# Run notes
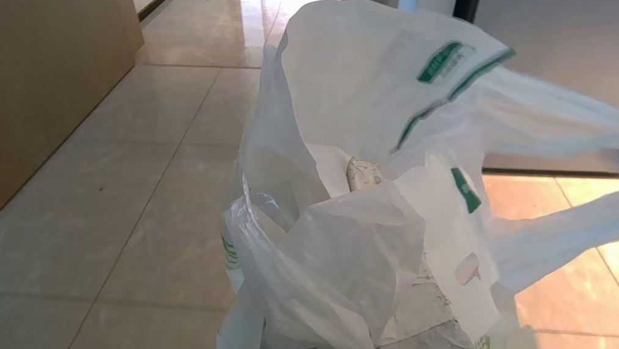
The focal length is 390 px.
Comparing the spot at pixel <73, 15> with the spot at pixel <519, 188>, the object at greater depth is the spot at pixel <73, 15>.
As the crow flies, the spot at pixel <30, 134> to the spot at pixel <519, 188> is 1.53 metres.
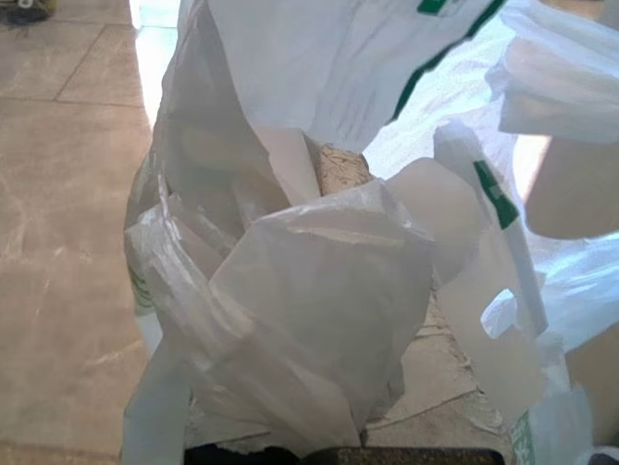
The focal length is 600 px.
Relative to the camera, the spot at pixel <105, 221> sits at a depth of 1.11 metres.
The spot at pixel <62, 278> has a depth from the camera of 1.01 metres.
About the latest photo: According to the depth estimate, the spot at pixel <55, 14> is 1.70 metres from the camera.
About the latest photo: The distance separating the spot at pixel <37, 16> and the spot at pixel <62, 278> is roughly 1.06 metres.
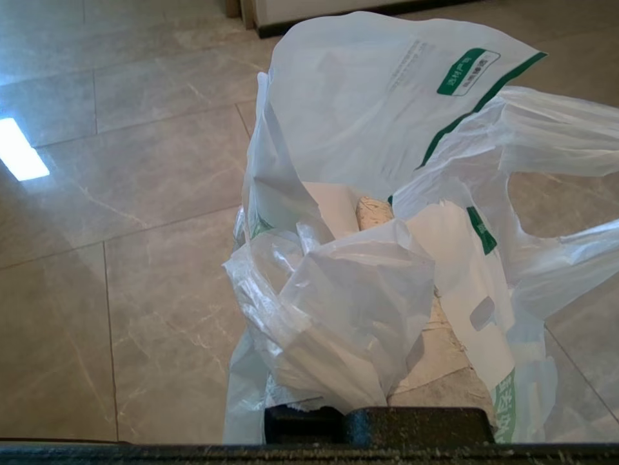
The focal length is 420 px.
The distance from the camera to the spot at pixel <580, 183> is 1.05 metres.
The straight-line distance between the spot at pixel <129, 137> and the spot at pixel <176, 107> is 0.18 metres.
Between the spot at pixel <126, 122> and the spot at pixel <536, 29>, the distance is 1.56 metres.
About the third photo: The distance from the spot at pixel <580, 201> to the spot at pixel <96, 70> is 1.55 metres.
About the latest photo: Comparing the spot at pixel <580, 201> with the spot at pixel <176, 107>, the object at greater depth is the spot at pixel <176, 107>.
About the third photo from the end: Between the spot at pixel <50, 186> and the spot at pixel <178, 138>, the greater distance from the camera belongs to the spot at pixel <178, 138>.
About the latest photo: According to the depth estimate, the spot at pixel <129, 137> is 1.21 metres from the camera.
